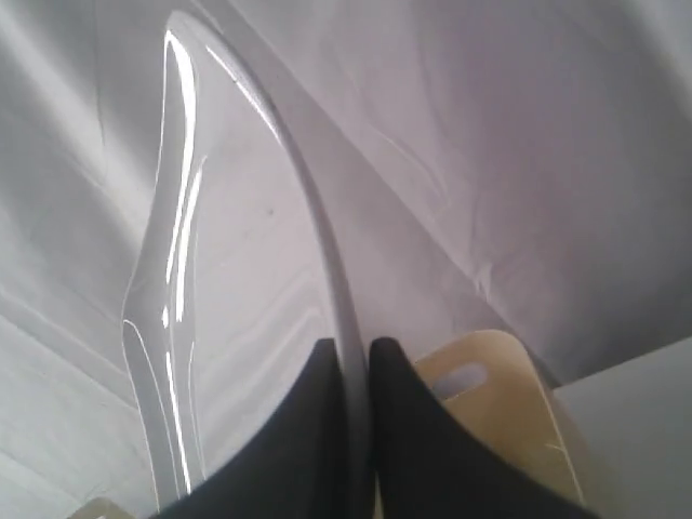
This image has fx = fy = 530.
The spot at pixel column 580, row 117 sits 0.505 m from the camera.
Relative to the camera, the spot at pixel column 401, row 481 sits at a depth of 0.069 m.
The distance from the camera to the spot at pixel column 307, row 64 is 0.495 m.
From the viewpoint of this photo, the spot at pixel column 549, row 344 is 0.633 m away.
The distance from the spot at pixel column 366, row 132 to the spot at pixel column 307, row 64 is 0.085 m.
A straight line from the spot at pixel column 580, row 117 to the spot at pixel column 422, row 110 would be 0.147 m long.
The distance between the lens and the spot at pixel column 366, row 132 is 0.524 m.
